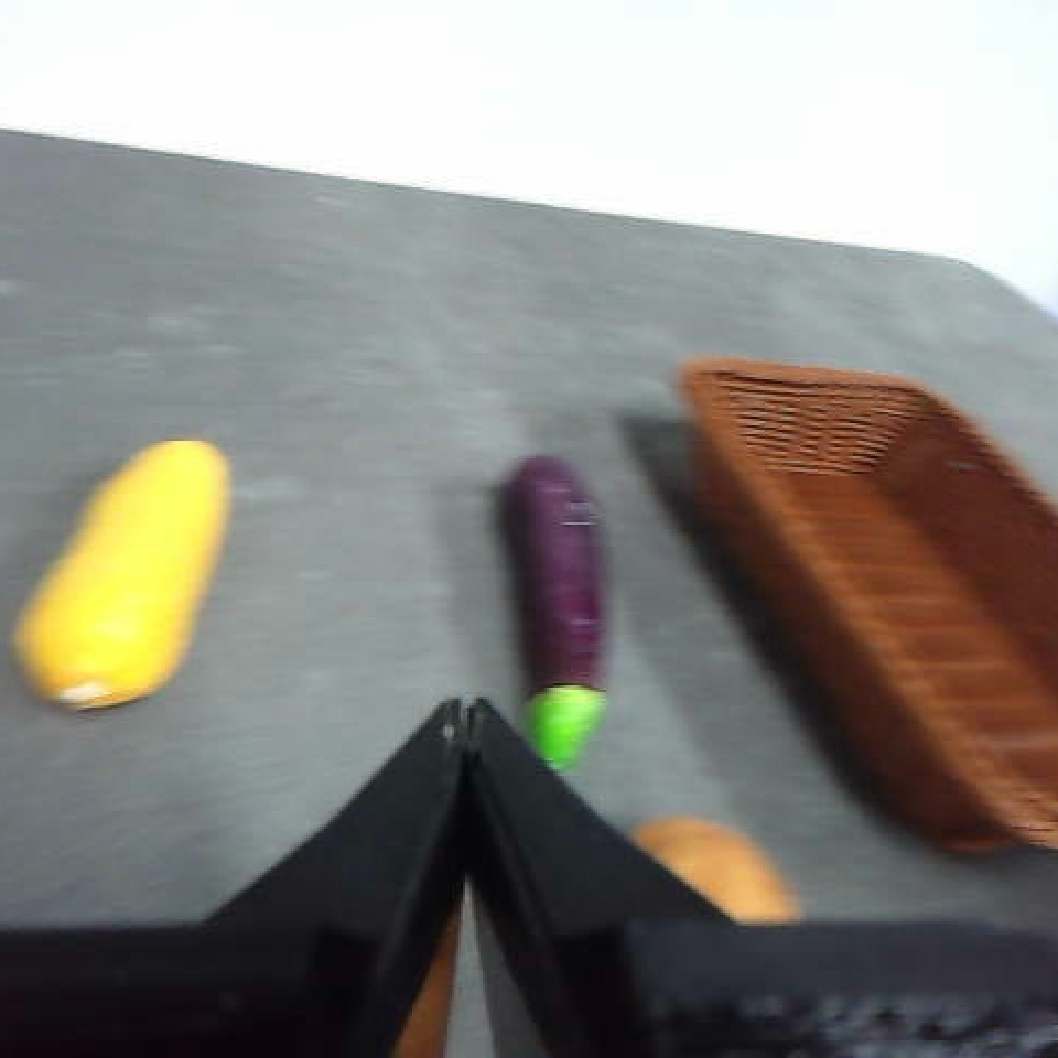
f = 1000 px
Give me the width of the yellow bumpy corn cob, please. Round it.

5 cm

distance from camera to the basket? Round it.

53 cm

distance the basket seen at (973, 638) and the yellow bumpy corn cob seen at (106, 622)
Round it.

43 cm

